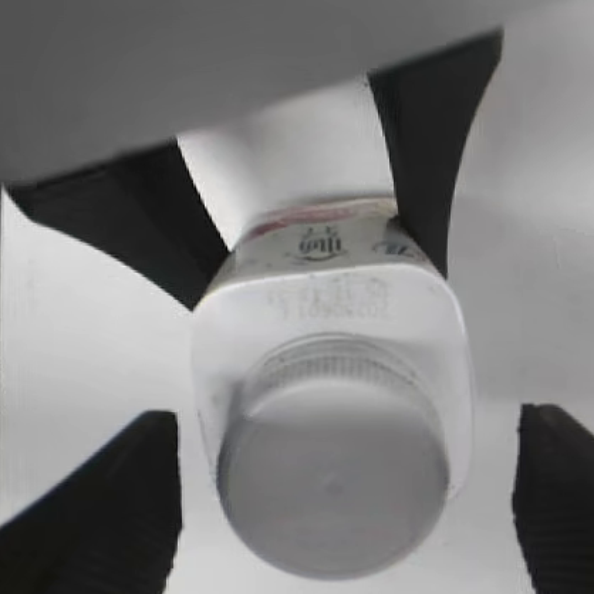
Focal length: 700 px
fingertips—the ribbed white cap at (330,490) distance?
0.9 centimetres

